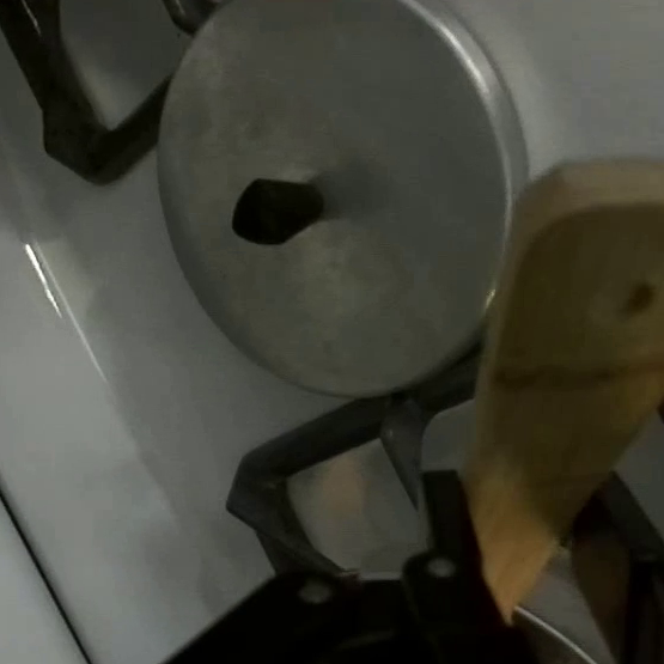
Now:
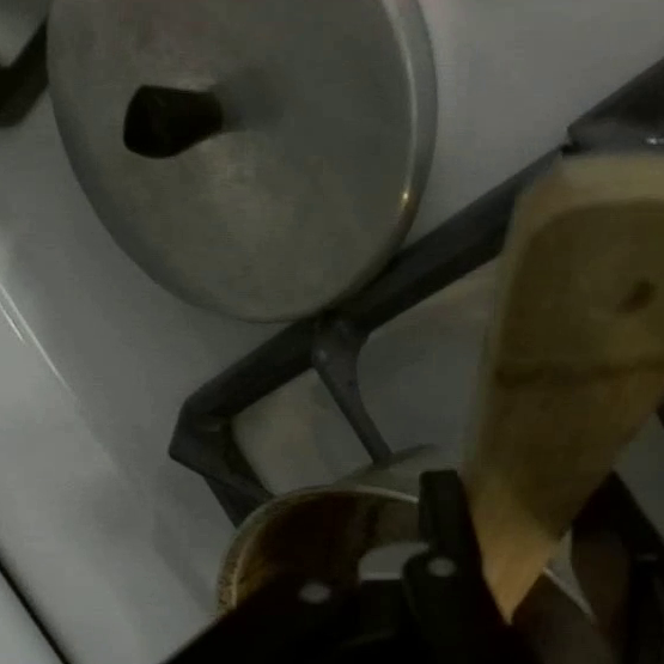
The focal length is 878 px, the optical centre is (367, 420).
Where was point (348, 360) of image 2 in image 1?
[414, 439]
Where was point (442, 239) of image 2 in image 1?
hidden
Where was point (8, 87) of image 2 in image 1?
[112, 149]
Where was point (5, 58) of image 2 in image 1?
[111, 121]
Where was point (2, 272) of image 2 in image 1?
[81, 312]
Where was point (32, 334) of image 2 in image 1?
[103, 379]
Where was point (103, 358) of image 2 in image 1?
[169, 408]
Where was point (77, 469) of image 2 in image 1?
[132, 513]
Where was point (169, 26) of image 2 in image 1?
[281, 119]
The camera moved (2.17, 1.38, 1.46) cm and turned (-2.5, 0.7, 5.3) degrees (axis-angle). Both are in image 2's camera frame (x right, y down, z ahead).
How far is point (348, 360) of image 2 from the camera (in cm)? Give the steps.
Same point in image 1: (414, 439)
Lens distortion: small
With the camera's turn undone = (414, 439) rotated by (2.5, -0.7, -5.3) degrees = (403, 397)
Disparity in x = 403 - 348 = 55 px
Pixels from centre = 403 - 367 = 36 px
Depth = (focal length × move right - pixels from centre × move ahead) / disparity = (878 × 2.17 - 36 × 1.46) / 55 = (1905.26 - 52.56) / 55 = 1852.7 / 55 = 33.7 cm
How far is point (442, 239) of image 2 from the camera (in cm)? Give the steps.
Same point in image 1: hidden, so can't triangulate
Depth by eye ≈ 30.5 cm
